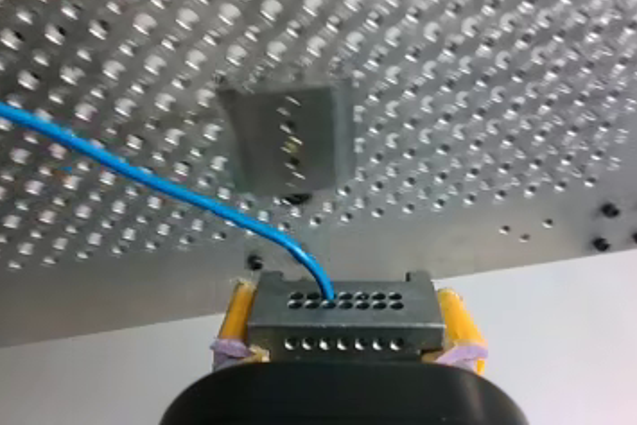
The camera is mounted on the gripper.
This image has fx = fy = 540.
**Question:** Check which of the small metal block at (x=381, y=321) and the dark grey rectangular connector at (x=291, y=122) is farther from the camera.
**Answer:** the dark grey rectangular connector

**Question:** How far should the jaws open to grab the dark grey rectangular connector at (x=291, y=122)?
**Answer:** 3.8 centimetres

